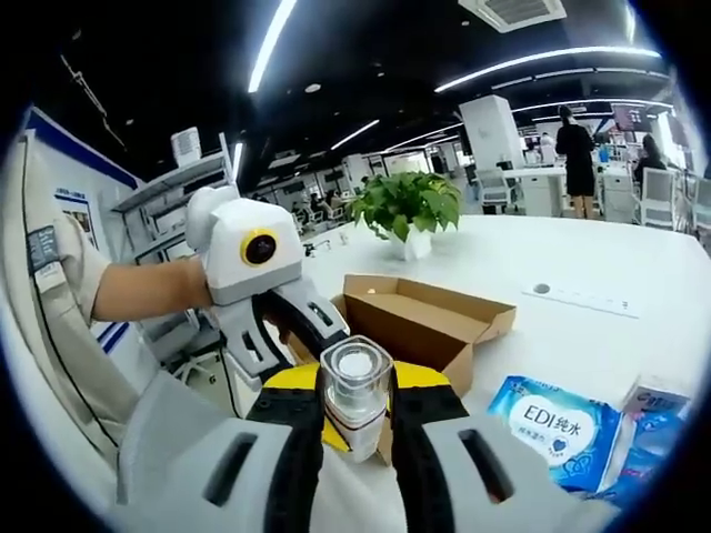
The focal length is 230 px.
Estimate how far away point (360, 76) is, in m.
2.647
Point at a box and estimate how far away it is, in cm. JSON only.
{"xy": [430, 327], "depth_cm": 28.8}
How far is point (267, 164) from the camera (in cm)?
545.0
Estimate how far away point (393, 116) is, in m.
4.515
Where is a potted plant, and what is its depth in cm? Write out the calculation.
Pixel: (403, 205)
Edges: (372, 179), (436, 228)
Size in pixels = sqrt((436 - 372)**2 + (228 - 179)**2) = 81 px
Actual size ~ 24.5 cm
Depth = focal length * actual size / size in pixels = 230 * 24.5 / 81 = 69.6 cm
